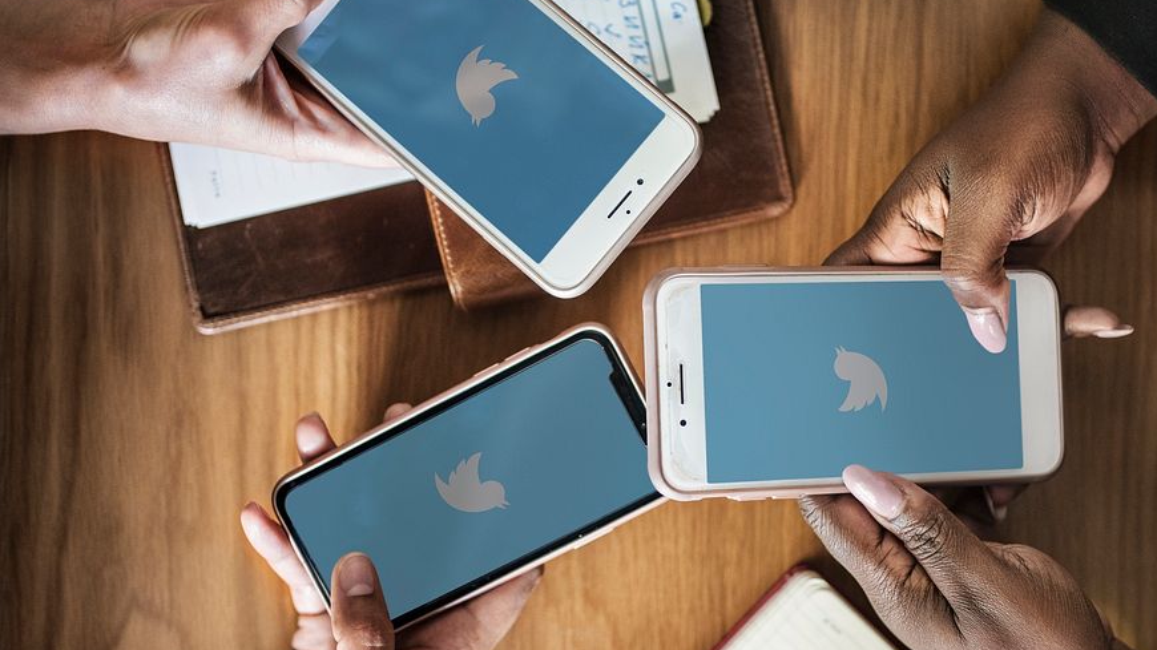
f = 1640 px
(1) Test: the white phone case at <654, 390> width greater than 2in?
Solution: yes
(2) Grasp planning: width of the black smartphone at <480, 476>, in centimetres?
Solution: approximately 7.4cm
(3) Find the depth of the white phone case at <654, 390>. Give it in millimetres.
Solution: approximately 593mm
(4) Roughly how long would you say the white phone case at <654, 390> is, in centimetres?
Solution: approximately 14.9cm
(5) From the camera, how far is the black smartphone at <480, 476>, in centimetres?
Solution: approximately 62.9cm
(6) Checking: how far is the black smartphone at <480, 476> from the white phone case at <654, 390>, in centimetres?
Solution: approximately 8.3cm
